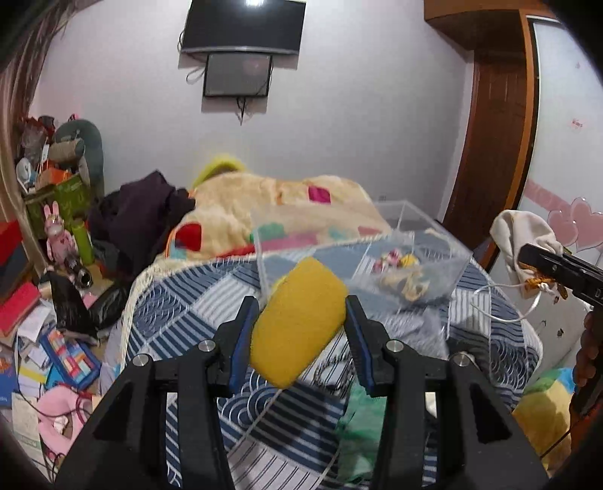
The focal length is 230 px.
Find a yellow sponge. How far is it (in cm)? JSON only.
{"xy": [298, 324], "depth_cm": 9.9}
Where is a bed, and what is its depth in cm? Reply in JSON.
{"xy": [181, 302], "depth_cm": 26.1}
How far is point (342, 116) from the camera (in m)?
1.446
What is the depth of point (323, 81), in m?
1.276
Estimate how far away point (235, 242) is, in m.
0.609
